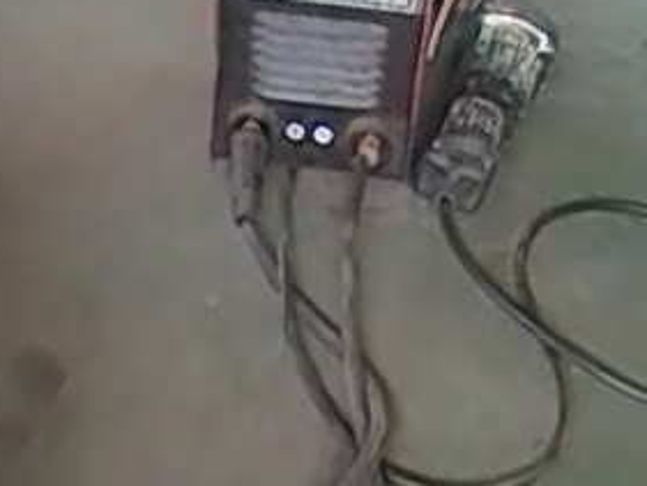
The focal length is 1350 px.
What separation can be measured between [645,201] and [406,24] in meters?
0.228

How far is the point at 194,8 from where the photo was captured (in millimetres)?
1079

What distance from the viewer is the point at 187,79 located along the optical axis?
3.365 ft

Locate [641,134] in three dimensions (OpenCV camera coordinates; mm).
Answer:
(240, -82, 1022)

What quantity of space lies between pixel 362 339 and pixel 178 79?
1.044 ft

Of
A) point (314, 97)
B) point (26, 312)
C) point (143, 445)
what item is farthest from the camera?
point (314, 97)

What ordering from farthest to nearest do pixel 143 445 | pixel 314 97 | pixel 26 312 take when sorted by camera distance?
pixel 314 97, pixel 26 312, pixel 143 445

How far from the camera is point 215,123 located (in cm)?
91.4

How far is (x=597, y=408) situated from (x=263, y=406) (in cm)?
19.2

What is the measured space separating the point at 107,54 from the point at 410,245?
32.4 cm

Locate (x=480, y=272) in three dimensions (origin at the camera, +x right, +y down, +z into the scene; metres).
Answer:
(0.101, 0.019, 0.875)

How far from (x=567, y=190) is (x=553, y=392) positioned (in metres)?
0.215

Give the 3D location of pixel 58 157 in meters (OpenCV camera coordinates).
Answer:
(-0.185, -0.059, 0.936)

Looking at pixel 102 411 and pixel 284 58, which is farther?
pixel 284 58

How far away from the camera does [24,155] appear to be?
93.1cm

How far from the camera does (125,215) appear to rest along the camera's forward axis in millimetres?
878

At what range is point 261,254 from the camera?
0.839 meters

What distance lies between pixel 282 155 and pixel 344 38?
0.105m

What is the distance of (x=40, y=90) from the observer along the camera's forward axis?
3.321ft

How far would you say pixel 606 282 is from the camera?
870 millimetres

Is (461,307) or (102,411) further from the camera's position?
(461,307)

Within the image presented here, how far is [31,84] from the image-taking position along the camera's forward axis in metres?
1.014
